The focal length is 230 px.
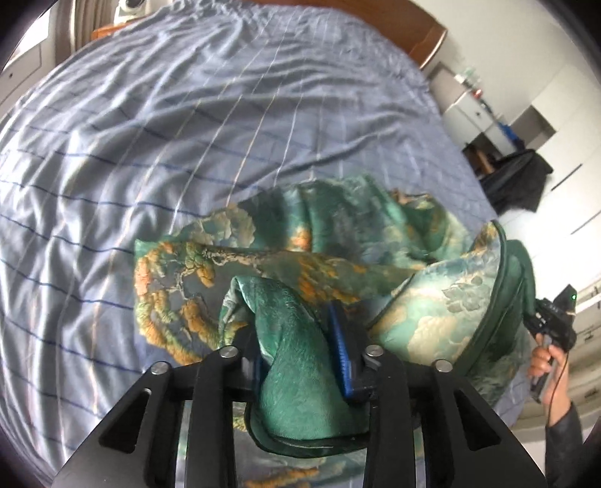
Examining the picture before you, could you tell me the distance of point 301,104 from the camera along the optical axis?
1.209ft

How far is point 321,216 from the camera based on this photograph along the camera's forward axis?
0.24 metres

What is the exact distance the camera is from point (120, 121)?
0.20 m

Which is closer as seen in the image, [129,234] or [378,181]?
[129,234]

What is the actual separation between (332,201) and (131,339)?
0.798ft

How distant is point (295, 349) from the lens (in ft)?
0.27

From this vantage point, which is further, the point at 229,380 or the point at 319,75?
the point at 319,75

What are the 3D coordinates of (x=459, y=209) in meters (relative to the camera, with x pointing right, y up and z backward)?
(0.395, 0.095, -0.464)

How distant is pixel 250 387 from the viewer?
6.6cm

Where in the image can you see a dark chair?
(515, 176)

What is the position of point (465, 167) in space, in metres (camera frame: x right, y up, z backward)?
(0.613, 0.296, -0.653)

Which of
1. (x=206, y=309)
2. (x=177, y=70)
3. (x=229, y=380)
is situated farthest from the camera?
(x=177, y=70)

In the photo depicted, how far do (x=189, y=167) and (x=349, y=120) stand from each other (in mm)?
351

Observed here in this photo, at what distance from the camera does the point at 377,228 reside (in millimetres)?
278

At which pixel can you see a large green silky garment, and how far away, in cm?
[300, 244], 22.1 cm

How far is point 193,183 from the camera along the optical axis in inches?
8.68

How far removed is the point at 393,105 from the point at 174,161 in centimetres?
70.8

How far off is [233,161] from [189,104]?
4.54 inches

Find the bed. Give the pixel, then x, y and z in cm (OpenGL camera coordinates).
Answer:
(187, 131), at (-13.5, 14.1, -23.3)

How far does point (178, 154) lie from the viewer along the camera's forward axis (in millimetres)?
223
